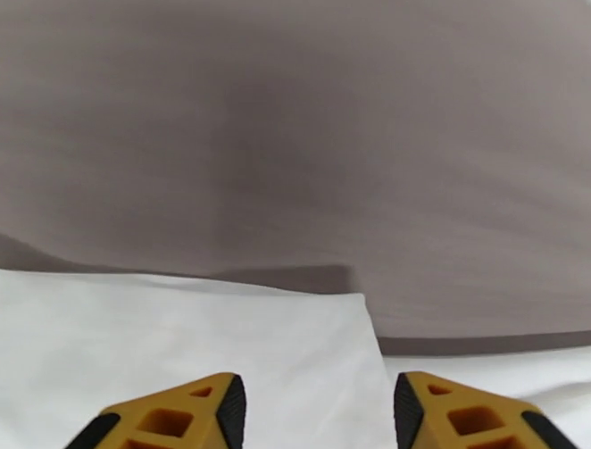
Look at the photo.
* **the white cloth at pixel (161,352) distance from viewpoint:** 5 inches
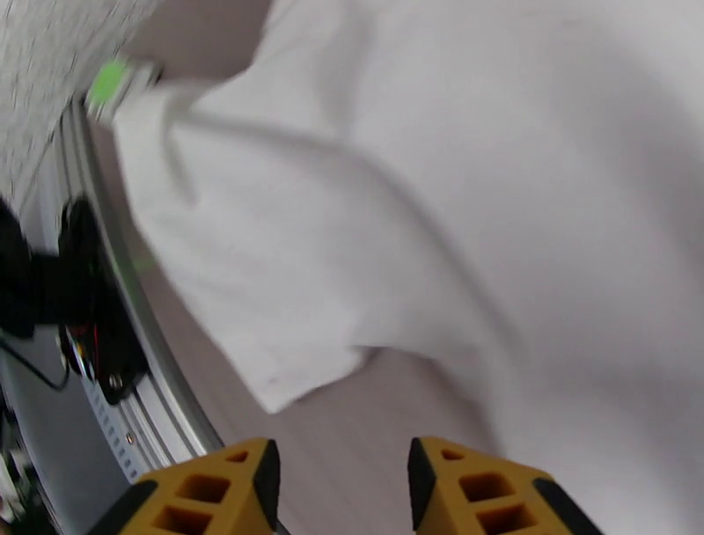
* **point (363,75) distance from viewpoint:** 7 inches
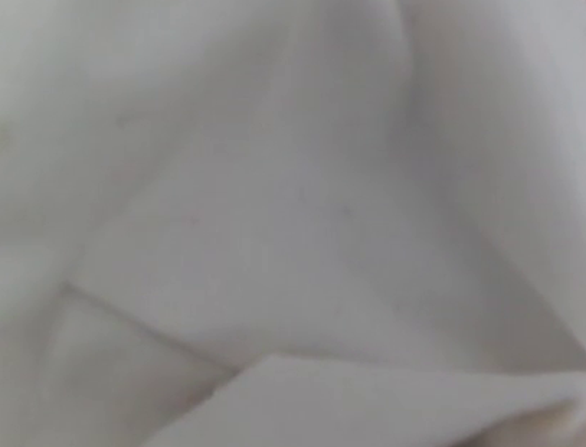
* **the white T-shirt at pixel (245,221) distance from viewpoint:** 3 inches
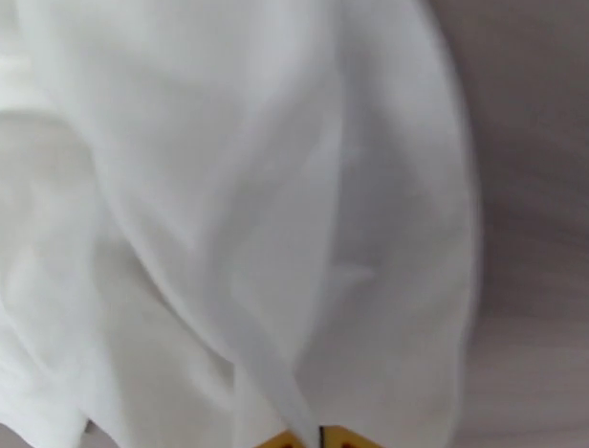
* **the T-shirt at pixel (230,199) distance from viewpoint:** 5 inches
